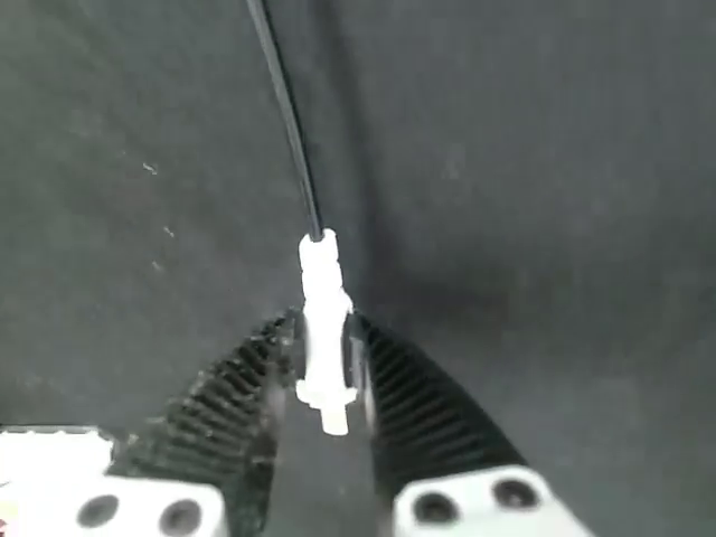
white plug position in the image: (320, 274)
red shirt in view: False
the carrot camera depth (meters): Not in view
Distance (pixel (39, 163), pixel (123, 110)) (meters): 0.03
